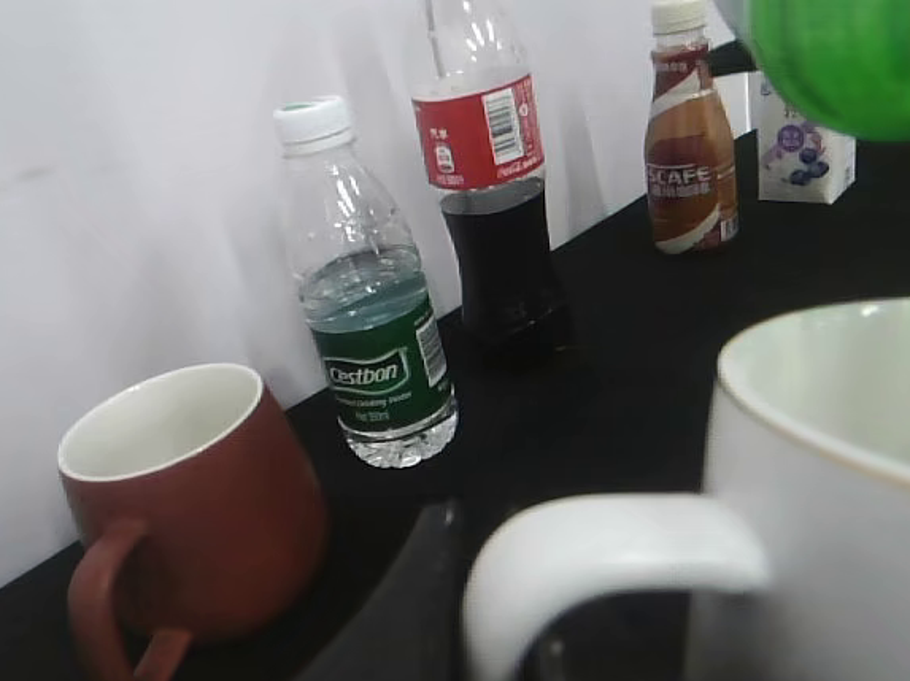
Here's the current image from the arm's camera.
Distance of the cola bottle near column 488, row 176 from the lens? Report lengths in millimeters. Around 354mm
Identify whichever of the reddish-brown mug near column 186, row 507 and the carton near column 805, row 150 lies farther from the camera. The carton
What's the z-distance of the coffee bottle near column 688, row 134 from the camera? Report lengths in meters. Around 0.454m
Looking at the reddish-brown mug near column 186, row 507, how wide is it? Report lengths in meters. Around 0.084m
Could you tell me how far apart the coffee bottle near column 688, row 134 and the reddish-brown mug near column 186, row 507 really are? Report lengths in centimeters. Around 34.7cm
